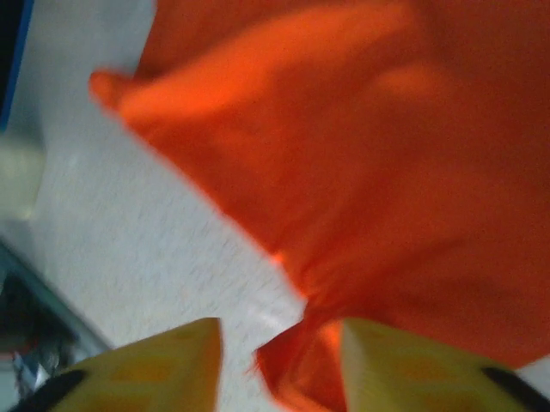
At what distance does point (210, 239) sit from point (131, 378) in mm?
252

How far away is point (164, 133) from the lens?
0.35 m

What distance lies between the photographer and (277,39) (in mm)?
278

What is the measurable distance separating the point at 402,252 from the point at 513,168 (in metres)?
0.08

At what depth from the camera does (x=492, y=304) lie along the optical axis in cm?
19.2

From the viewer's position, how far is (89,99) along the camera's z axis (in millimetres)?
443

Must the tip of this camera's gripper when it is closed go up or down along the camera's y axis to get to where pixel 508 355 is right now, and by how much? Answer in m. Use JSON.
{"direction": "down", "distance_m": 0.047}

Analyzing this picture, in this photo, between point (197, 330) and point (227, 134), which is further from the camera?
point (227, 134)

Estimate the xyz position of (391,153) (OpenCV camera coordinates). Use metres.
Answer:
(0.078, -0.038, 0.229)

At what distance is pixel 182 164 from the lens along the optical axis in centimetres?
33.2

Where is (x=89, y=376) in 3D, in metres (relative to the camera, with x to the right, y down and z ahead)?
(-0.035, 0.031, 0.062)

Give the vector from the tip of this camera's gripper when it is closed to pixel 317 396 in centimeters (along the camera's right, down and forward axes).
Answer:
(2.3, 7.6, 10.4)

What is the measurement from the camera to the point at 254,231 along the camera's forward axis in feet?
0.93

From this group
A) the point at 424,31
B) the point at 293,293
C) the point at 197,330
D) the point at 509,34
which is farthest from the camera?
the point at 293,293

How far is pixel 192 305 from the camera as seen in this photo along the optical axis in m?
0.32

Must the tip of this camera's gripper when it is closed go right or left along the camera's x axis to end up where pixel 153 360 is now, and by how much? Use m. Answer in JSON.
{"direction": "left", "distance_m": 0.028}

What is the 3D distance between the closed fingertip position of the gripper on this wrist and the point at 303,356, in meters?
0.13

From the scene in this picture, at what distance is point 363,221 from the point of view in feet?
0.77

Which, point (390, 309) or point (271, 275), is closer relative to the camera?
point (390, 309)

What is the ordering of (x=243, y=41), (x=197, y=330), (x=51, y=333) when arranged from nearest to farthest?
(x=197, y=330) → (x=243, y=41) → (x=51, y=333)

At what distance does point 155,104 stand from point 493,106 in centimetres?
28.8

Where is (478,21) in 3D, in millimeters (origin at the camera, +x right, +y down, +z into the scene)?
(126, -118, 208)

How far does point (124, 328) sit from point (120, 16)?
0.38m

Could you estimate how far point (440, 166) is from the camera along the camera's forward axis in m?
0.21

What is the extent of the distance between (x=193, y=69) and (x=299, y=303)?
22.4 cm

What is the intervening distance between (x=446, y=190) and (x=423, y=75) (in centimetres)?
8.0

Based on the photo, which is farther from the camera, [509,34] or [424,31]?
[424,31]
